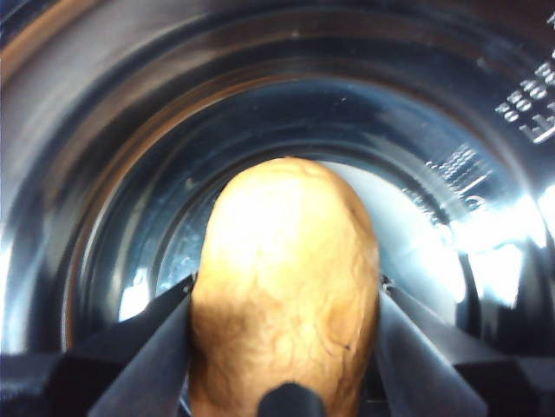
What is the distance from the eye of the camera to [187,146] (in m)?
0.17

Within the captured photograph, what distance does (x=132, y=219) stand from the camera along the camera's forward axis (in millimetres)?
167

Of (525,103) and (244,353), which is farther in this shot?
(525,103)

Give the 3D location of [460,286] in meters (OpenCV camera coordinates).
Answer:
(0.071, 0.032, 0.159)

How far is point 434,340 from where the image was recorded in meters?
0.09

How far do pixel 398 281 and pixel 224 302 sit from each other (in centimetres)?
9.7

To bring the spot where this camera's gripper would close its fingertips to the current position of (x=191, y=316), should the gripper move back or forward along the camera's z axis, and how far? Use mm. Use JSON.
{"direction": "back", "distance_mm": 24}

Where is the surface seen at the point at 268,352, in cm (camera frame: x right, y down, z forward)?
(-0.4, 3.3, 9.0)

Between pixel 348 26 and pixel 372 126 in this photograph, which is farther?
pixel 372 126

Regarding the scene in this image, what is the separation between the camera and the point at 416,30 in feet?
0.41

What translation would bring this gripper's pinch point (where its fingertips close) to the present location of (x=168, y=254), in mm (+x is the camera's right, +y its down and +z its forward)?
(-53, -4, 46)

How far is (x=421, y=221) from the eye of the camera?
0.566 ft

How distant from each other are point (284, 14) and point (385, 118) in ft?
0.19

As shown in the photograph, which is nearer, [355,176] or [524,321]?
[524,321]

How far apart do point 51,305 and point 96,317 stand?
0.02 metres

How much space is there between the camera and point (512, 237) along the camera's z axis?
0.14 m

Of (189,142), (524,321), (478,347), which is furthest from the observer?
(189,142)

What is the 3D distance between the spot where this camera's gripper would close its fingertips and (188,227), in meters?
0.07

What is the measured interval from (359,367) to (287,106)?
10.7cm

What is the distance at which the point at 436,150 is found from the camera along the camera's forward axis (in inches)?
6.23

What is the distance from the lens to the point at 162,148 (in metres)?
0.16

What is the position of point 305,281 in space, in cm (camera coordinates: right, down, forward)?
(0.5, 1.8, 9.6)

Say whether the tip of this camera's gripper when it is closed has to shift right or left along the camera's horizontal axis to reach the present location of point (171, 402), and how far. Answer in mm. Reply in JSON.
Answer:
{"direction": "left", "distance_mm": 29}

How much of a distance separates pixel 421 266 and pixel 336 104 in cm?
7.8

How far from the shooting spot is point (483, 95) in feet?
0.43

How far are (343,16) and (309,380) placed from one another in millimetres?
108

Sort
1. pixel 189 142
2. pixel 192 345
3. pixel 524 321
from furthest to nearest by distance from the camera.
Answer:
1. pixel 189 142
2. pixel 524 321
3. pixel 192 345
